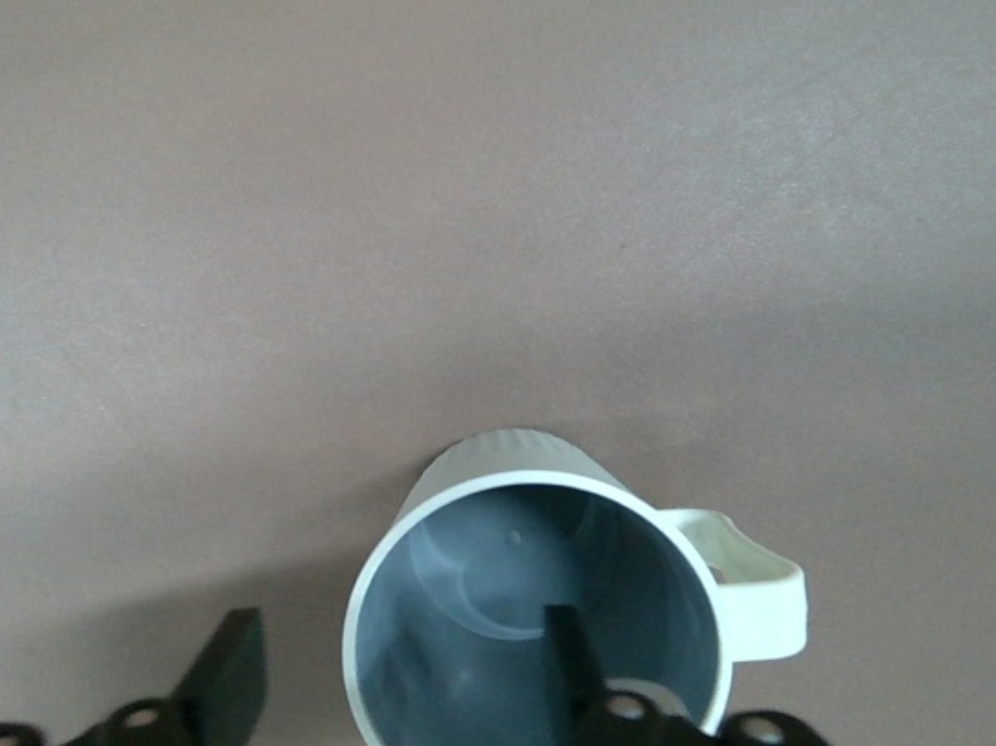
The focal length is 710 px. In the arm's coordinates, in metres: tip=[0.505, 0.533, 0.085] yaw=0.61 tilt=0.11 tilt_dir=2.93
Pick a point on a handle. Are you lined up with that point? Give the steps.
Handle: at (761, 605)
Where the gripper would land: (430, 550)
Offset right in the picture ≈ 0.084 m
Offset up in the picture ≈ 0.005 m (measured in the arm's xy plane; from this camera angle, the point appears below the landing spot)
Picture right, in the arm's axes = (cos(yaw), sin(yaw)) = (cos(0.61), sin(0.61)) = (0.820, 0.573)
Picture up, in the arm's axes = (-sin(yaw), cos(yaw)) = (-0.573, 0.820)
Move = offset right × picture right + offset up × picture up = 0.084 × (0.820, 0.573) + 0.005 × (-0.573, 0.820) = (0.066, 0.052) m
Goal = tip + move = (0.505, 0.533) + (0.066, 0.052) = (0.571, 0.585) m
Distance to move = √(0.066² + 0.052²) = 0.084 m
Lined up (within 0.02 m)? 0.084 ≥ 0.02, so no
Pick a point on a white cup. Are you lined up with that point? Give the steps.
White cup: at (515, 526)
Where the gripper would land: (430, 550)
Offset right in the picture ≈ 0.028 m
Offset up in the picture ≈ 0.007 m
Picture right, in the arm's axes = (cos(yaw), sin(yaw)) = (cos(0.61), sin(0.61)) = (0.820, 0.573)
Picture up, in the arm's axes = (-sin(yaw), cos(yaw)) = (-0.573, 0.820)
Move = offset right × picture right + offset up × picture up = 0.028 × (0.820, 0.573) + 0.007 × (-0.573, 0.820) = (0.019, 0.022) m
Goal = tip + move = (0.505, 0.533) + (0.019, 0.022) = (0.524, 0.555) m
Distance to move = √(0.019² + 0.022²) = 0.029 m
Lined up (within 0.02 m)? 0.029 ≥ 0.02, so no
